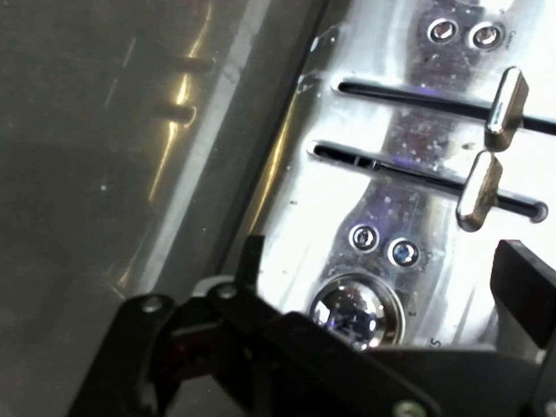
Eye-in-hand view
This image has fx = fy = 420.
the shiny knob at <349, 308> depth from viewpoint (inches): 7
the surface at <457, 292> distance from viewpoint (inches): 7
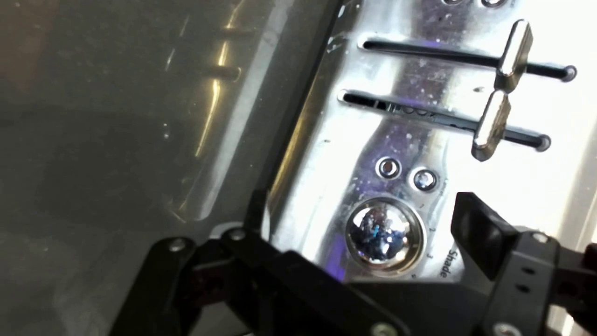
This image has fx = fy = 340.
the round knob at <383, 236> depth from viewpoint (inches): 7
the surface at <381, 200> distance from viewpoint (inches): 7
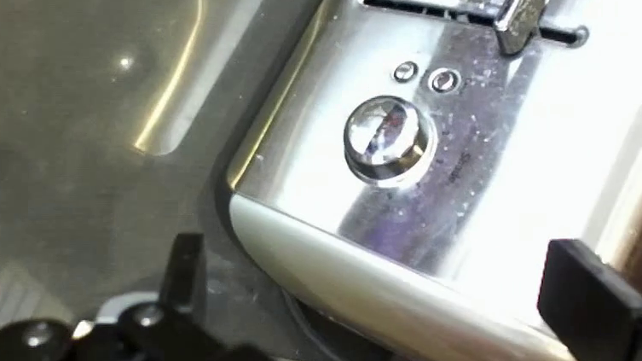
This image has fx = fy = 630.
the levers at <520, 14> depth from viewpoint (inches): 10
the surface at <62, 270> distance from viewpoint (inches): 11
